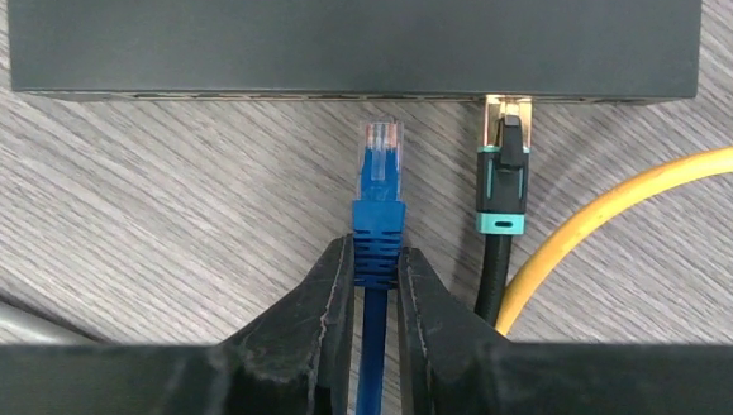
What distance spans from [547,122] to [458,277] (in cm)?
5.0

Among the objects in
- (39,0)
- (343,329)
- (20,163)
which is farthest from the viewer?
(20,163)

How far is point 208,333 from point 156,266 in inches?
0.93

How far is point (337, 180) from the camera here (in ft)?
0.500

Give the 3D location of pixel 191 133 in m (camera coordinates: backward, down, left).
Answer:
(-0.151, -0.020, 0.048)

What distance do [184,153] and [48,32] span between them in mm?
43

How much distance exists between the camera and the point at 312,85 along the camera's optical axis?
125mm

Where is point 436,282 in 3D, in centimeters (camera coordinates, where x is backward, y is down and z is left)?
(-11.2, 1.5, -1.4)

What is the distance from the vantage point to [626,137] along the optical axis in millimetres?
152

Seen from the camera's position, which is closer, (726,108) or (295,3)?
(295,3)

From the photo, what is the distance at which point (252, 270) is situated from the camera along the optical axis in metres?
0.154

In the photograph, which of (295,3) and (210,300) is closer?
(295,3)

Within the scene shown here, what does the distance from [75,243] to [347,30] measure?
0.095 metres

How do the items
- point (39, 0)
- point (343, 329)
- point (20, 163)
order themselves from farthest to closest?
point (20, 163)
point (39, 0)
point (343, 329)

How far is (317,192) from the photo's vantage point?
0.501ft

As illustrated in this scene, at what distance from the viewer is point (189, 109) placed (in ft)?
0.493

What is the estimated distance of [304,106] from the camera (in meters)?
0.150

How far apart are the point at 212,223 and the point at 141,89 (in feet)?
0.141

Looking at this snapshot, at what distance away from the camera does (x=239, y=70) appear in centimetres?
12.4

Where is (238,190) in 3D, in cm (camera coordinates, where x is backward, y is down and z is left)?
(-15.2, -0.5, 3.5)

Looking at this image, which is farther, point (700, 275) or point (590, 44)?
point (700, 275)

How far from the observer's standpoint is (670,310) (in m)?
0.157

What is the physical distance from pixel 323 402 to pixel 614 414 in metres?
0.044
